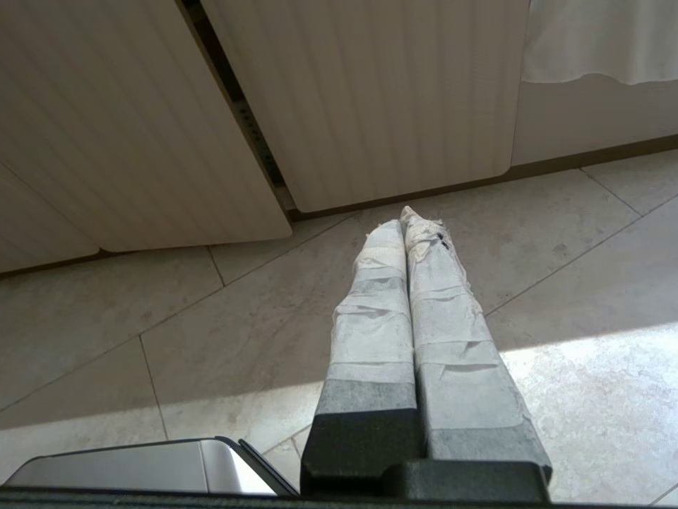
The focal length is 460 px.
Prompt: Does pixel column 180, row 49 appear deeper in the image than pixel column 290, row 223?
Response: no

Prompt: For pixel column 318, row 95 and pixel column 510, row 169, whose distance to the camera is larger?
Response: The more distant is pixel column 510, row 169.

Prompt: How far back from the lens is pixel column 3, row 409? Use mm.
Response: 880 millimetres, roughly.

Prompt: How far off is pixel column 149, row 278 from whoever took this picture? Use mm.
Response: It's 981 millimetres away.

Prompt: Where along the depth axis is pixel column 498, row 218, counting from the camera? Use mm.
Response: The camera is 858 millimetres from pixel column 498, row 218.

